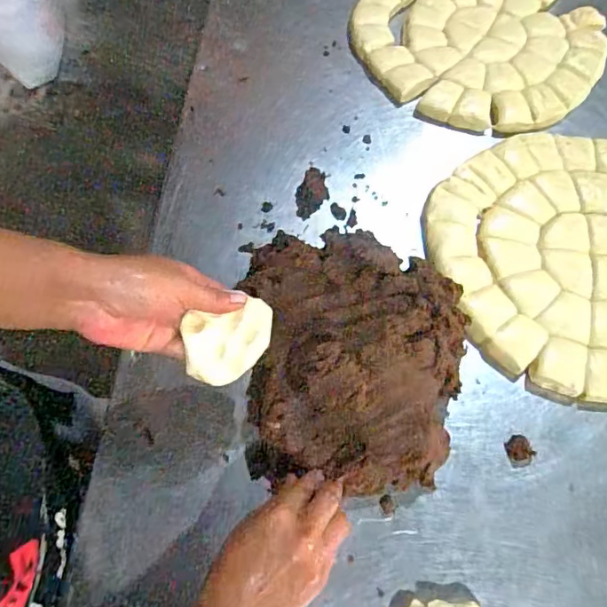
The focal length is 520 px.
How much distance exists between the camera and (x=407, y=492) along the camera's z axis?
517 mm

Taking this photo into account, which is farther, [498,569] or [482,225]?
[482,225]

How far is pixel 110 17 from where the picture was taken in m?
1.879

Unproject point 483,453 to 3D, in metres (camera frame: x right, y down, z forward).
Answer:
(0.177, 0.145, 0.530)

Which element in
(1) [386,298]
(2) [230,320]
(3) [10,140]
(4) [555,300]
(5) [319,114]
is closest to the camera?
(2) [230,320]

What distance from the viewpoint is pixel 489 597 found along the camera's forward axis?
1.581ft

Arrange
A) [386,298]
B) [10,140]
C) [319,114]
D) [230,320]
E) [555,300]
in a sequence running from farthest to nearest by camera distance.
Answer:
[10,140] > [319,114] > [555,300] > [386,298] > [230,320]

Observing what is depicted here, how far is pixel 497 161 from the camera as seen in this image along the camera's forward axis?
62.4 cm

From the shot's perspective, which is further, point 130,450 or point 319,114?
point 319,114

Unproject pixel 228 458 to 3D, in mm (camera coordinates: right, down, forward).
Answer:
(-73, 150, 539)

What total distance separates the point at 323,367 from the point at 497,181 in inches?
13.22

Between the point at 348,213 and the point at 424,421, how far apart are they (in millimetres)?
270

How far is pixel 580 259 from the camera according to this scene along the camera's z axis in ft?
1.908

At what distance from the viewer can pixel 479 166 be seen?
619mm

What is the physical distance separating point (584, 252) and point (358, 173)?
28.0cm

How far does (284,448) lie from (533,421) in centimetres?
25.1

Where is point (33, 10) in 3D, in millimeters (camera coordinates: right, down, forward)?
(-951, -1034, 1751)

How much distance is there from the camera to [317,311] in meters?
0.518

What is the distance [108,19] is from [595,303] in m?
1.994

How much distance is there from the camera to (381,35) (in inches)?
27.55

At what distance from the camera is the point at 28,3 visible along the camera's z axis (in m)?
1.733

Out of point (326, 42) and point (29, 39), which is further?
point (29, 39)

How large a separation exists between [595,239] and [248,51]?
53.6 centimetres
